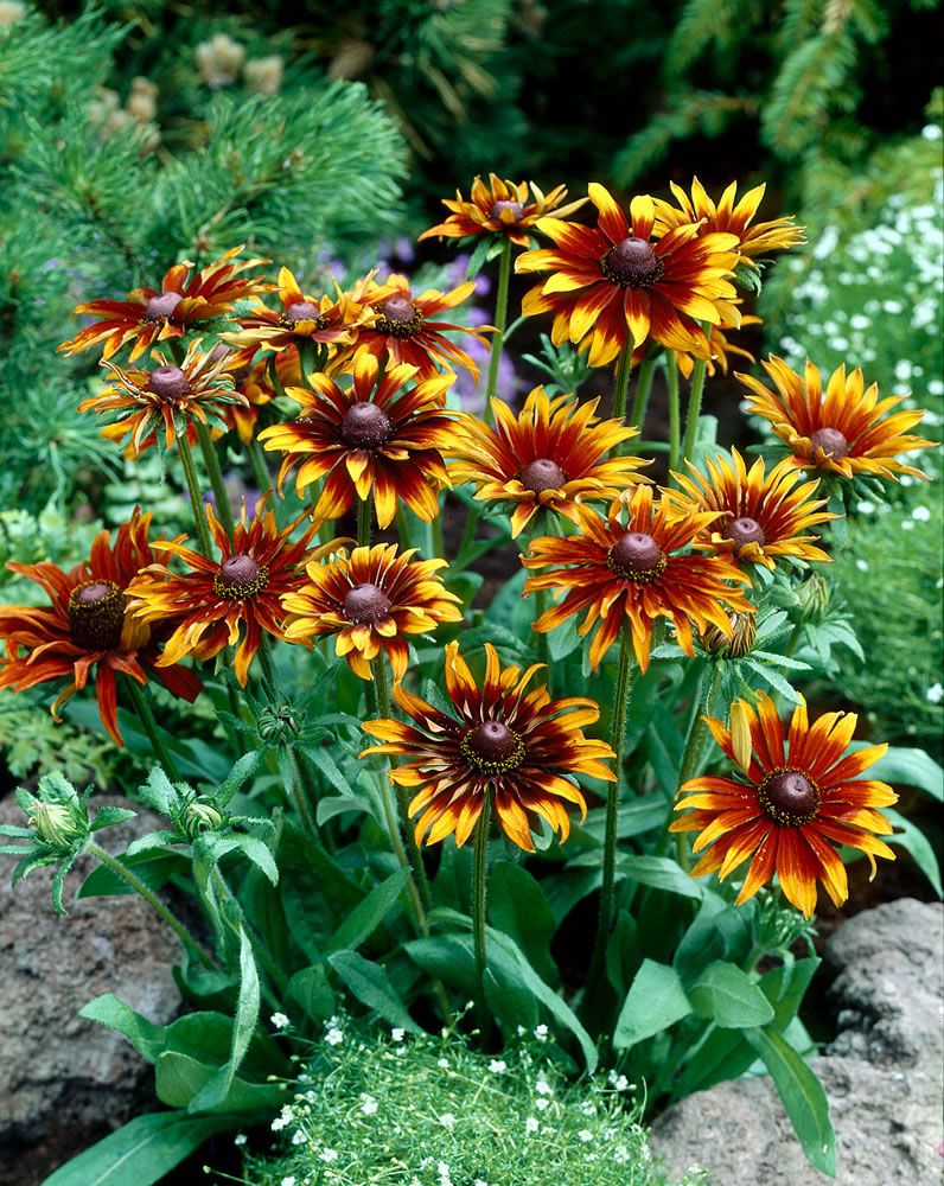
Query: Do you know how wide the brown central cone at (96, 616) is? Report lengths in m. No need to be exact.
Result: 0.02 metres
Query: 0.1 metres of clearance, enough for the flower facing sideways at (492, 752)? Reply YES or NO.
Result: YES
